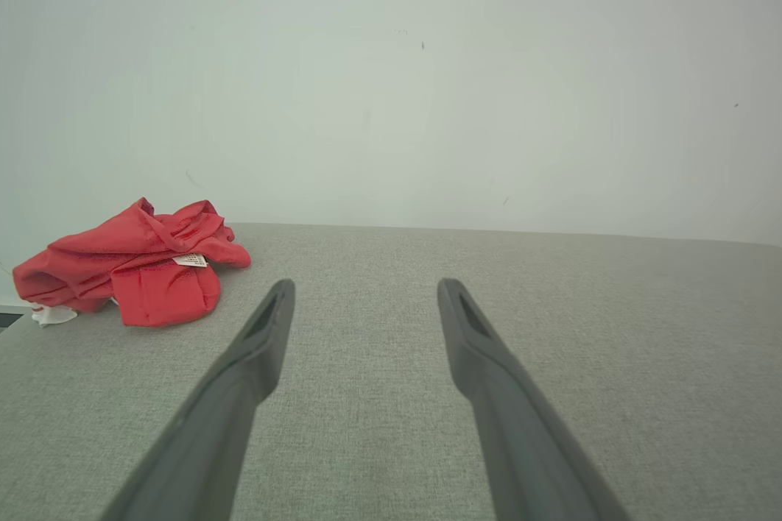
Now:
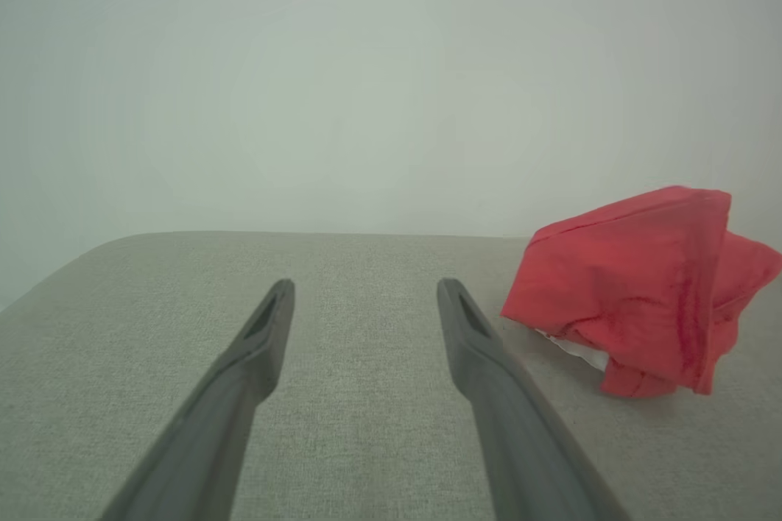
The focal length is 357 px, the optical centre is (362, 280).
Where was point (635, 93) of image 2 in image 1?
[664, 88]
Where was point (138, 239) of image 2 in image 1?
hidden
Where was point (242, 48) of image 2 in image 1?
[274, 46]
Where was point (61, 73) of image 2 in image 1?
[101, 71]
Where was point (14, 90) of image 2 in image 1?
[56, 87]
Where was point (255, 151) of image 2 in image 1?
[284, 147]
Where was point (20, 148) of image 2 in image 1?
[61, 143]
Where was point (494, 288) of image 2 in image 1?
[521, 279]
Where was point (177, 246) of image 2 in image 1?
hidden
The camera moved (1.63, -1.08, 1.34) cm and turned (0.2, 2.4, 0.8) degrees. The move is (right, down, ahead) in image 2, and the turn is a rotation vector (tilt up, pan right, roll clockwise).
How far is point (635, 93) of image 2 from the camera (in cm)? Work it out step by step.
Same point in image 1: (664, 88)
Lens distortion: too large to triangulate
Depth by eye ~ 57.6 cm
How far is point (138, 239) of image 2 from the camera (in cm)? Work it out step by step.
Same point in image 1: hidden, so can't triangulate
Depth by eye ~ 49.1 cm
